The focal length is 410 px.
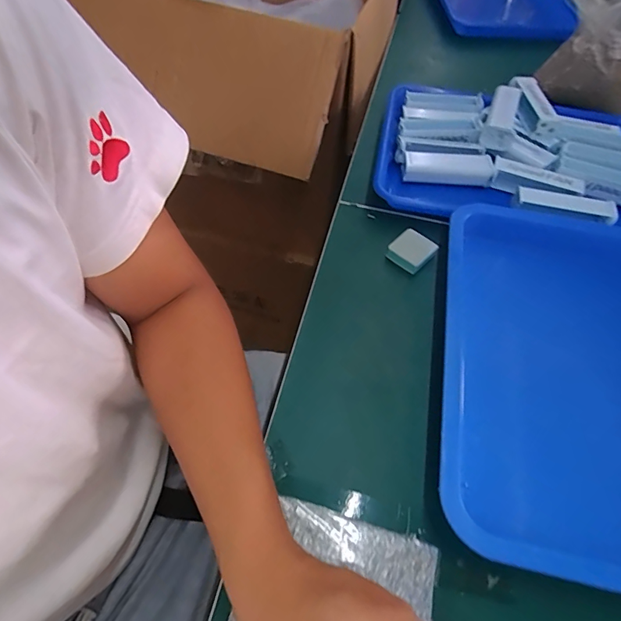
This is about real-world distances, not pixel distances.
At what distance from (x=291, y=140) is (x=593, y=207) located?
35.5 cm

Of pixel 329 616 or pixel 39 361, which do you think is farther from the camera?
pixel 39 361

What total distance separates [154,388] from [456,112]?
50.4 centimetres

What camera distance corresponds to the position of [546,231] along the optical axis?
1.390 feet

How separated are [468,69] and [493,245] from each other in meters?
0.48

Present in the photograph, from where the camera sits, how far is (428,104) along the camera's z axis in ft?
1.89

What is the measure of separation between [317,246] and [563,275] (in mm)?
441

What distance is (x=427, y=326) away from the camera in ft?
1.25

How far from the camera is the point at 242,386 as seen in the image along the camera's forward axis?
0.30 meters

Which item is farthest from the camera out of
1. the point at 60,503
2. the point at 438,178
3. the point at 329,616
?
the point at 438,178

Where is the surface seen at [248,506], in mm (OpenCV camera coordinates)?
(-35, 111, 235)

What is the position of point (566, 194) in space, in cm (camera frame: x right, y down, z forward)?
(28.3, -12.8, 45.6)

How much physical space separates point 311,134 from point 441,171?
0.548 feet

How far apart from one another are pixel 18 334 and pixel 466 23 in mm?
965

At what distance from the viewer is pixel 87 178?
0.22 meters

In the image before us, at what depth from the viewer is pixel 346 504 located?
29.7 centimetres

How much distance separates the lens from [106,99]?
0.23m

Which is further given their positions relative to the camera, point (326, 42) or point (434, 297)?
point (326, 42)

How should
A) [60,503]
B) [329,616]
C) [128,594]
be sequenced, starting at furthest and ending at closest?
[128,594]
[60,503]
[329,616]

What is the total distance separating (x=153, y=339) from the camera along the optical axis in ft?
1.00

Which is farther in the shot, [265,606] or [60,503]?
[60,503]

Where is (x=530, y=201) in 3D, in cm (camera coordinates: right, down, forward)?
(24.7, -12.3, 46.3)

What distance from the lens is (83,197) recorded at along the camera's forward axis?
22.6cm
